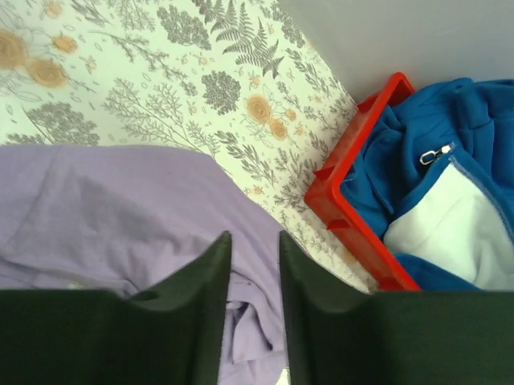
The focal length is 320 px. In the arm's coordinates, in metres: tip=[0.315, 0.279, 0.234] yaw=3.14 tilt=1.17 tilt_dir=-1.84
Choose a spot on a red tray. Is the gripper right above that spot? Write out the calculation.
Red tray: pixel (325, 200)
Spot straight below the gripper: (156, 251)
Gap right in the picture ~ 0.217 m
Gap up in the picture ~ 0.073 m
Picture right, in the arm's axes = (cos(yaw), sin(yaw)) = (cos(3.14), sin(3.14)) = (-1.000, 0.002)
Picture up, in the arm's axes = (-sin(yaw), cos(yaw)) = (-0.002, -1.000)
Move = gap right * picture right + gap up * picture up = 0.217 * (-1.000, 0.002) + 0.073 * (-0.002, -1.000) = (-0.217, -0.073) m
New position = tip + move = (0.315, 0.279) + (-0.217, -0.073) = (0.098, 0.206) m
Distance to move = sqrt((-0.217)**2 + (-0.073)**2) = 0.229 m
Lined up (within 0.02 m)? 0.229 >= 0.02, so no
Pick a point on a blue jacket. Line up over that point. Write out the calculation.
Blue jacket: pixel (429, 180)
Spot straight below the gripper: (156, 251)
Gap right in the picture ~ 0.357 m
Gap up in the picture ~ 0.106 m
Picture right, in the arm's axes = (cos(yaw), sin(yaw)) = (cos(3.14), sin(3.14)) = (-1.000, 0.002)
Picture up, in the arm's axes = (-sin(yaw), cos(yaw)) = (-0.002, -1.000)
Move = gap right * picture right + gap up * picture up = 0.357 * (-1.000, 0.002) + 0.106 * (-0.002, -1.000) = (-0.357, -0.105) m
New position = tip + move = (0.315, 0.279) + (-0.357, -0.105) = (-0.042, 0.174) m
Distance to move = sqrt((-0.357)**2 + (-0.105)**2) = 0.372 m
Lined up before the move (within 0.02 m)? 0.372 >= 0.02, so no
